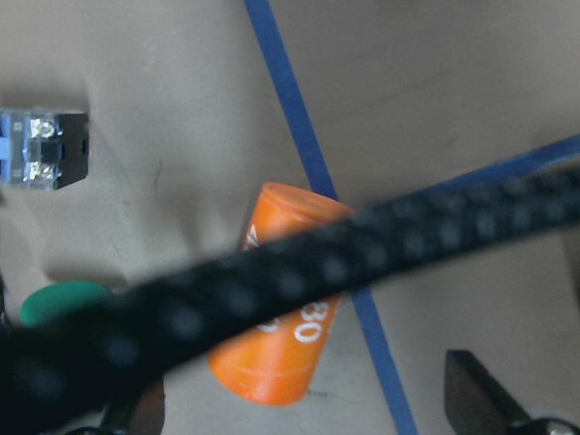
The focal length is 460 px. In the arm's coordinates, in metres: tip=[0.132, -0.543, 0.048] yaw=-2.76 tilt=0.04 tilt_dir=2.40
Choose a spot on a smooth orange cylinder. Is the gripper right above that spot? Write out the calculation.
Smooth orange cylinder: pixel (267, 364)
Spot straight below the gripper: (294, 331)
Gap right in the picture ≈ -0.011 m
Gap up in the picture ≈ -0.015 m
Picture right, in the arm's axes = (cos(yaw), sin(yaw)) = (cos(-2.76), sin(-2.76)) = (-0.928, -0.372)
Picture up, in the arm's axes = (-sin(yaw), cos(yaw)) = (0.372, -0.928)
Move = gap right × picture right + gap up × picture up = -0.011 × (-0.928, -0.372) + (-0.015) × (0.372, -0.928) = (0.005, 0.018) m
New position = tip + move = (0.132, -0.543) + (0.005, 0.018) = (0.137, -0.525) m
Length of the move = √(0.005² + 0.018²) = 0.019 m
Lined up (within 0.02 m)? 0.019 < 0.02, so yes
